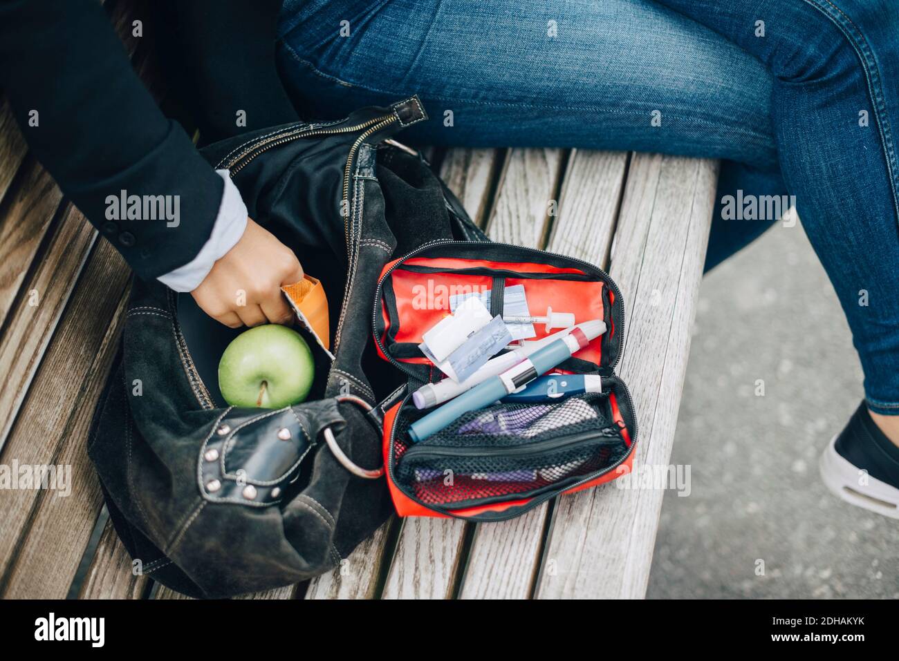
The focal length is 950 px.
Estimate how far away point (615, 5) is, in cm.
82.4
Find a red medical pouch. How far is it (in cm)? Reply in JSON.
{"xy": [500, 432], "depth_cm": 71.4}
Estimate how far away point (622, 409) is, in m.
0.74
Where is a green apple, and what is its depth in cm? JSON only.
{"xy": [266, 368], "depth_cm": 72.2}
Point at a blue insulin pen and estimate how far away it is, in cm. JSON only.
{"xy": [506, 382], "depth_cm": 73.9}
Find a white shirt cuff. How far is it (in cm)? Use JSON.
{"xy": [215, 242], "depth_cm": 68.6}
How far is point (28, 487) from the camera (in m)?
0.74
